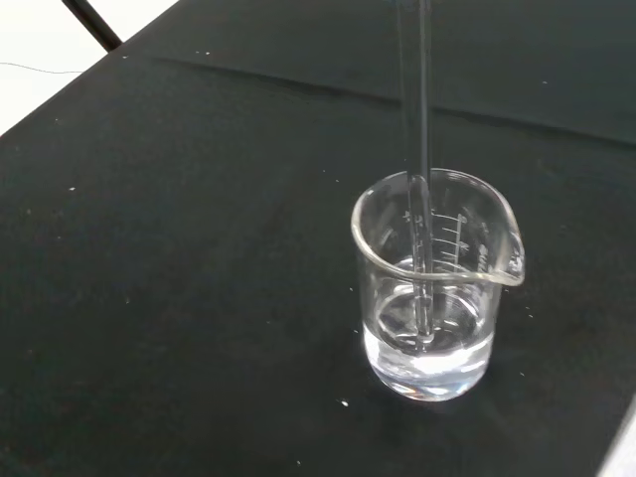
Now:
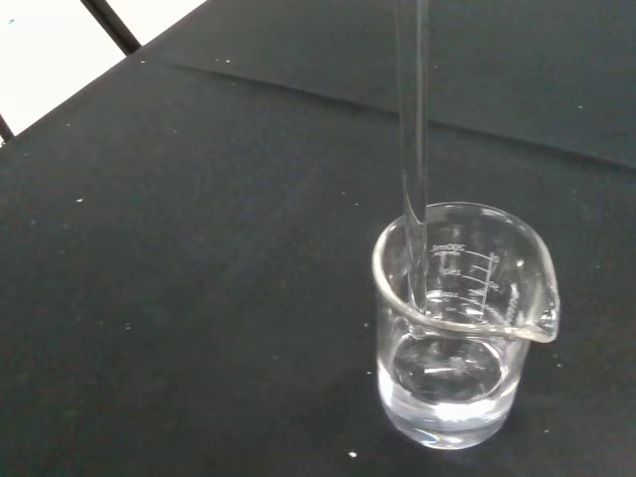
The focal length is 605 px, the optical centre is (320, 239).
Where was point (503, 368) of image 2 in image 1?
[478, 321]
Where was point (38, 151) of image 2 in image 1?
[27, 145]
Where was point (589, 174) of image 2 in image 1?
[554, 145]
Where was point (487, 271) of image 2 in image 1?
[457, 233]
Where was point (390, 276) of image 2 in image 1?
[369, 241]
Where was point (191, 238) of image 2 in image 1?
[181, 219]
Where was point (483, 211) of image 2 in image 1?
[449, 175]
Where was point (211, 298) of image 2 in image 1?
[204, 274]
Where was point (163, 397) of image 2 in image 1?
[164, 364]
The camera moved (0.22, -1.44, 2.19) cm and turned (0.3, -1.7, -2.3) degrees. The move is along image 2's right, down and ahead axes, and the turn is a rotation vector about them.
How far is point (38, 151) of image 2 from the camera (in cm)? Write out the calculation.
Match in image 1: (27, 145)
Lens distortion: small
Corrected for the turn = (27, 145) rotated by (-0.3, 1.7, 2.3) degrees = (53, 138)
Parallax in x = 53 − 38 = 15 px
Pixels from centre = 53 − 320 = -267 px
Depth = (focal length × move right − pixels from centre × move ahead) / parallax = (605 × 0.22 − (-267) × 2.19) / 15 = (133.1 − (-584.73)) / 15 = 717.83 / 15 = 47.9 cm
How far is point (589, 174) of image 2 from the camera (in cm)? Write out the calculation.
Match in image 1: (554, 145)
Lens distortion: small
Corrected for the turn = (554, 145) rotated by (-0.3, 1.7, 2.3) degrees = (578, 157)
Parallax in y = 157 − 174 = -17 px
Pixels from centre = 157 − 239 = -82 px
Depth = (focal length × move down − pixels from centre × move ahead) / parallax = (605 × (-1.44) − (-82) × 2.19) / (-17) = (-871.2 − (-179.58)) / (-17) = -691.62 / (-17) = 40.7 cm
